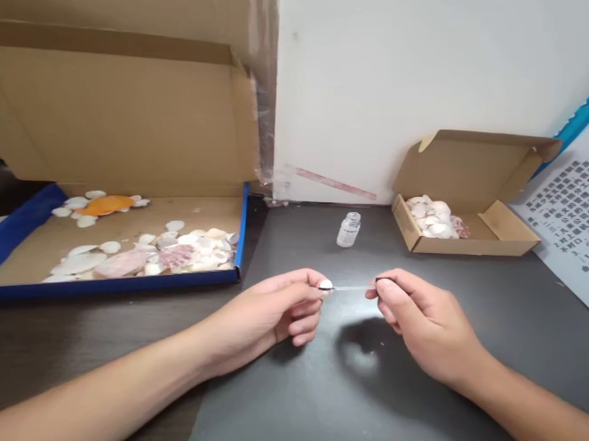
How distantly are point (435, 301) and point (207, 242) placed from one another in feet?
0.849

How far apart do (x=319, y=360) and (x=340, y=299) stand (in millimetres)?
76

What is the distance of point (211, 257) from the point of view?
32.6 centimetres

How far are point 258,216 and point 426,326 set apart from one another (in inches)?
11.92

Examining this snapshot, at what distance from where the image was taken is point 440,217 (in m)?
0.341

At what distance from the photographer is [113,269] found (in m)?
0.316

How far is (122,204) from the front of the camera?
43.4 cm

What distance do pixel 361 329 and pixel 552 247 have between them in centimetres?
31.7

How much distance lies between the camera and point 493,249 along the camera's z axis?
1.198ft

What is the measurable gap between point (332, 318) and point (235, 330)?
116mm

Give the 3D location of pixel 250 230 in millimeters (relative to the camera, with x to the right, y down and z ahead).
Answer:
(-59, 17, 406)

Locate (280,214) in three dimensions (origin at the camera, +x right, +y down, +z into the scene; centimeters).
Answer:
(-2.0, -1.5, 44.1)

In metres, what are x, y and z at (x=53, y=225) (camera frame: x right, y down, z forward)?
(-0.312, 0.007, 0.407)

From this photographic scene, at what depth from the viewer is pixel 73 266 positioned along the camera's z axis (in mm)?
343

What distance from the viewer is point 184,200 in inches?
18.37

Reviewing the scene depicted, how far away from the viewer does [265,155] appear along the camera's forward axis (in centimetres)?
38.7

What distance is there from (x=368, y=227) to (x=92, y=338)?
1.147 feet

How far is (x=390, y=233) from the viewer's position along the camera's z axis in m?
0.415
